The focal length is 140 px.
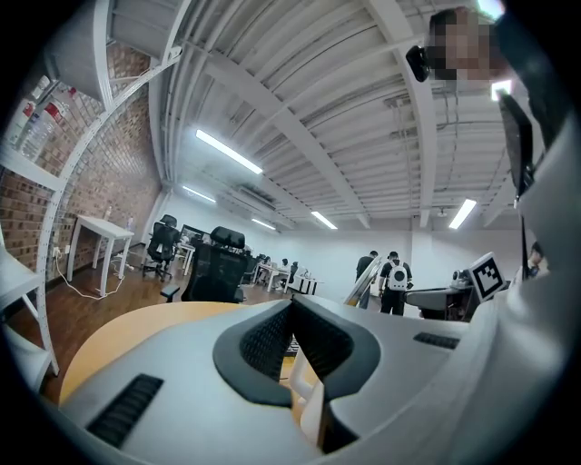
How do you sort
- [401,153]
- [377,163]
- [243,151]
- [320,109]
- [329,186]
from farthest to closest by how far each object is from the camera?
1. [329,186]
2. [243,151]
3. [377,163]
4. [401,153]
5. [320,109]

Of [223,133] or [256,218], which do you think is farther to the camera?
[256,218]

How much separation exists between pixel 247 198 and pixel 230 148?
214.8cm

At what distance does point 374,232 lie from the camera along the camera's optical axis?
3.70 metres

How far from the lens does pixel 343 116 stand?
1.40 m

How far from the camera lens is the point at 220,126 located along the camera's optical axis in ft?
6.12

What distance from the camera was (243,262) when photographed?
1.23 metres

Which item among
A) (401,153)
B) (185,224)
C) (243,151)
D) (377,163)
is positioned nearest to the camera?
(401,153)

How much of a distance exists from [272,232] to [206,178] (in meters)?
3.33

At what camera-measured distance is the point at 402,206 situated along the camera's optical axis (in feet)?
9.11

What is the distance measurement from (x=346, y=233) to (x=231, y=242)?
12.515ft

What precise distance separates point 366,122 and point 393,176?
1.22m

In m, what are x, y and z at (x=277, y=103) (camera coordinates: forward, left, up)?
(1.337, 0.180, 1.583)

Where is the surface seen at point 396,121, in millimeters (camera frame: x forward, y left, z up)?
(1182, -1306, 1376)

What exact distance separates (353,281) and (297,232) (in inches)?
109.89

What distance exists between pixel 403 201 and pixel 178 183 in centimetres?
618.5

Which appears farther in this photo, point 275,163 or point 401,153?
point 275,163

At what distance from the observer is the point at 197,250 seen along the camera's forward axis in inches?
42.16

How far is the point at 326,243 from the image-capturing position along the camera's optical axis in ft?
15.19

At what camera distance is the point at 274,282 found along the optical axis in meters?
4.44

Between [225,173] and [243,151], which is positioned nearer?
[243,151]

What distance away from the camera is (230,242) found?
4.208ft

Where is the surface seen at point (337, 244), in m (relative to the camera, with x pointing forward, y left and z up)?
(4.359, -1.493, -0.453)
